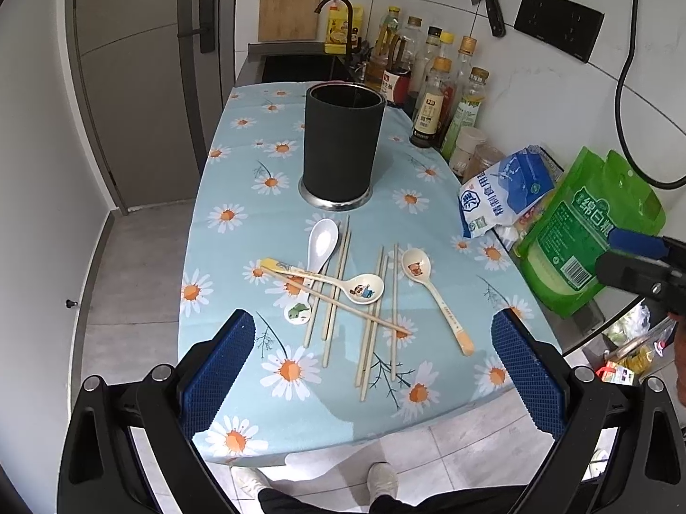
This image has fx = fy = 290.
Prompt: To get to the green bag at [588, 226], must the bear-print spoon at [433, 288] move right or left in the picture? Answer in JSON.
Response: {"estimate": "right"}

Prompt: Can you confirm whether the black cylindrical utensil holder at [342, 147] is narrower than 50 millimeters? Answer in JSON.
Response: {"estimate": false}

Prompt: Across the image, toward the black cylindrical utensil holder at [342, 147], which way does the green bag at [588, 226] need to go? Left or right? Answer in JSON.
Response: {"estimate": "left"}

